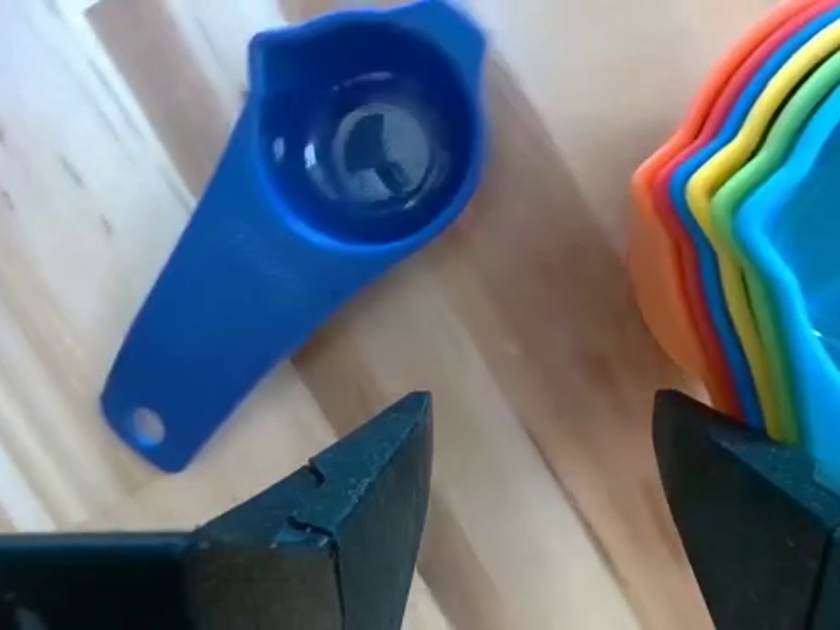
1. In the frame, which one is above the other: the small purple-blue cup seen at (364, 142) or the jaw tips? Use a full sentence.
In the frame, the small purple-blue cup seen at (364, 142) is above the jaw tips.
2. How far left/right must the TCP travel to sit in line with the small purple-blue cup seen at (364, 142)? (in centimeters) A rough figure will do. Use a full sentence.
I need to move sideways to line up with the small purple-blue cup seen at (364, 142), and the move is 4 centimeters left.
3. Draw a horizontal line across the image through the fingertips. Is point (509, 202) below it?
No.
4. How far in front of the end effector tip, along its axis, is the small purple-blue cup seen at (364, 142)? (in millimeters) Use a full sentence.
The forward distance from the fingertips along the tool axis to the small purple-blue cup seen at (364, 142) is 50 millimeters.
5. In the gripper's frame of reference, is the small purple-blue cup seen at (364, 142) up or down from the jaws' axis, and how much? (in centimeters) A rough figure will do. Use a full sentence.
In the gripper frame, the vertical correction needed to align with the small purple-blue cup seen at (364, 142) is 5 centimeters up.
